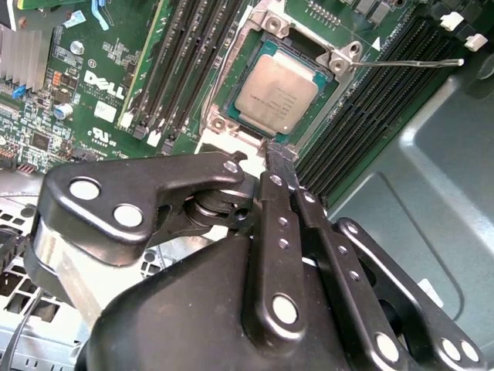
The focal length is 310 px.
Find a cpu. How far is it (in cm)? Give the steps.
Position in the image: (276, 94)
Endpoints: (256, 125), (297, 59)
Span in the image = √((297 − 256)² + (125 − 59)²) = 78 px
Real span ≈ 4.8 cm
Depth = focal length × real span ÷ span in the image = 310 × 4.8 ÷ 78 = 19.1 cm
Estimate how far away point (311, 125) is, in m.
0.211
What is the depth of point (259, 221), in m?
0.092
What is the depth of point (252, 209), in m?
0.109
